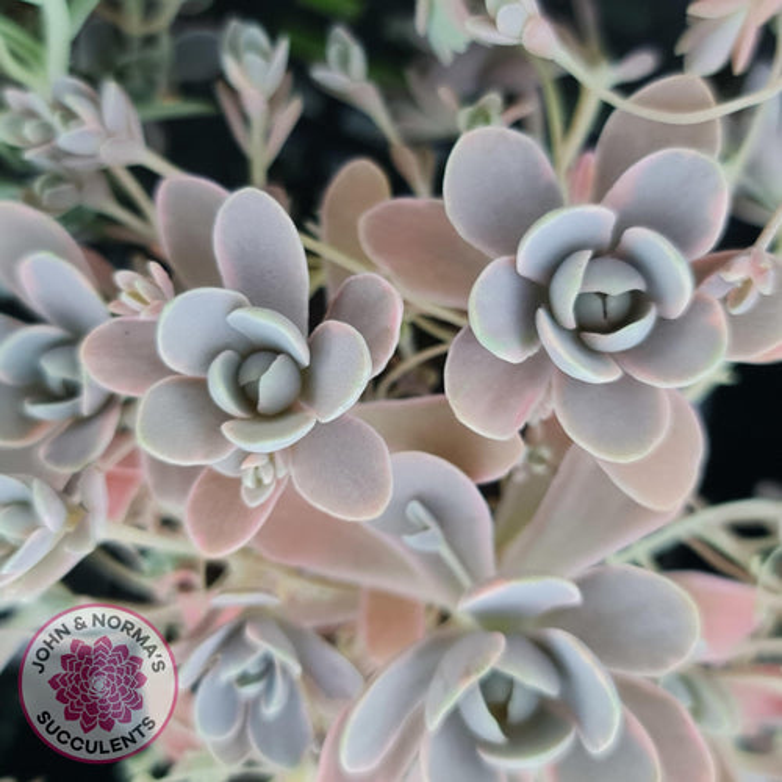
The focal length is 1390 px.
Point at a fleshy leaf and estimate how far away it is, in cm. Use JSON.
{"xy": [632, 620], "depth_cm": 23.7}
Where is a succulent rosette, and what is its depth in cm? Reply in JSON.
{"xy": [576, 283], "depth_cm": 21.3}
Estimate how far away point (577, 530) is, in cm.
24.9
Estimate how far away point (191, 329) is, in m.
0.222
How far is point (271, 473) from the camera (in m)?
0.222
